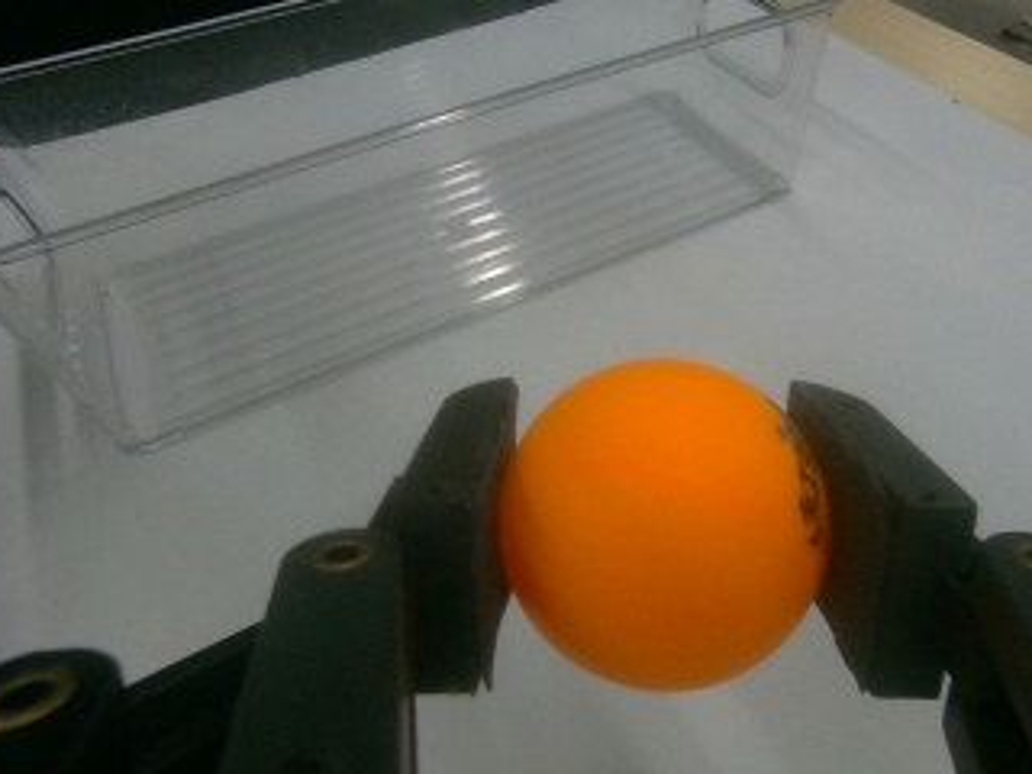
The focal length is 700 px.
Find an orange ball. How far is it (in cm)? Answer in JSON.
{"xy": [665, 530], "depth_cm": 6.4}
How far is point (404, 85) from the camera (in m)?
0.265
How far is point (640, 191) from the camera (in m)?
0.275
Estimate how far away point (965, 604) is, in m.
0.065
